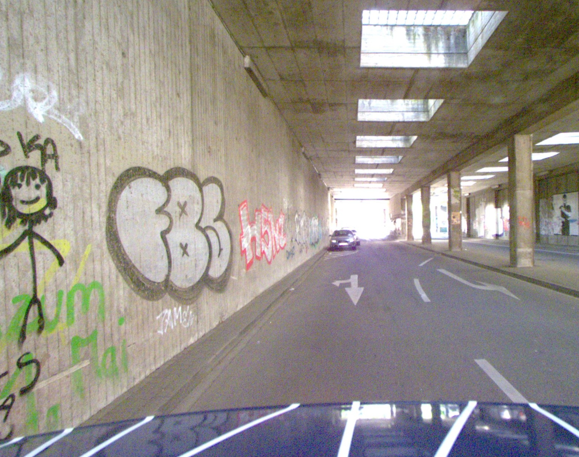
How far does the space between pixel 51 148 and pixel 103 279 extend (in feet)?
3.64

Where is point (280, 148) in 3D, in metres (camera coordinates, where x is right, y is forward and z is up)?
(-0.15, 10.64, 2.41)

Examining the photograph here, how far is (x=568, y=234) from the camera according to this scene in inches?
726

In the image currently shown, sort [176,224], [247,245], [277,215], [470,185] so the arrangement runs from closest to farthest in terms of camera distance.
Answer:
[176,224]
[247,245]
[277,215]
[470,185]

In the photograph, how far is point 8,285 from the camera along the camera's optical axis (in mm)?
2503

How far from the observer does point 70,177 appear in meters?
3.00

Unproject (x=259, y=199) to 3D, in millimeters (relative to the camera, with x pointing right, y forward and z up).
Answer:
(-592, 8144, 657)

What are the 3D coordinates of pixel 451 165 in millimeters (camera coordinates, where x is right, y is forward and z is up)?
(8137, 15953, 3148)

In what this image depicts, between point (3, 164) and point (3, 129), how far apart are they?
224mm

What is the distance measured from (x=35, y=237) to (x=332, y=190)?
3079cm

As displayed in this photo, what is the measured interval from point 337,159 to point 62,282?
14995mm

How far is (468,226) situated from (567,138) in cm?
2552

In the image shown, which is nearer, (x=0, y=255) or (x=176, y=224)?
(x=0, y=255)

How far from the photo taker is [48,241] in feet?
9.16

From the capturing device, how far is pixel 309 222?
16511 millimetres

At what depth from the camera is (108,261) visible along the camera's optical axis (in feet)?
11.1

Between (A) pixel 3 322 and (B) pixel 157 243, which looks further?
(B) pixel 157 243

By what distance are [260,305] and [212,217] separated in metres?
2.68

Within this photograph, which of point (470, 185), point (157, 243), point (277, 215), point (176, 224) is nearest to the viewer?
point (157, 243)

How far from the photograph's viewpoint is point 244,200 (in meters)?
7.03

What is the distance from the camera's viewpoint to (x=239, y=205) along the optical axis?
6.75 m

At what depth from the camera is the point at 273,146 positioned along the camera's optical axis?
9.70m

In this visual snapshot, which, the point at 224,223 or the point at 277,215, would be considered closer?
the point at 224,223
